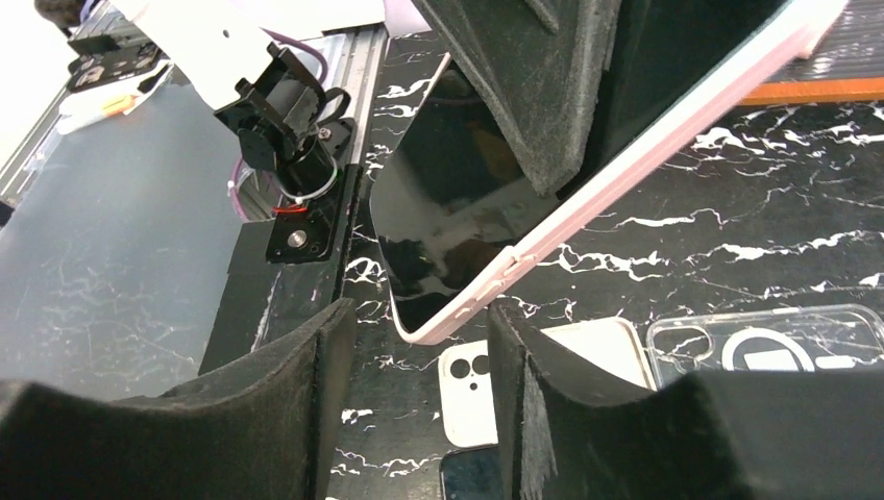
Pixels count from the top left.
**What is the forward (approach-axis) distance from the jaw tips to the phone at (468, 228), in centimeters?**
0.9 cm

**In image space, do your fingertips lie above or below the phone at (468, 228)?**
below

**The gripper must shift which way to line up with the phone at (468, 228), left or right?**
right

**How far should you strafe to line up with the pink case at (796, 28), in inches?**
2.5 in right

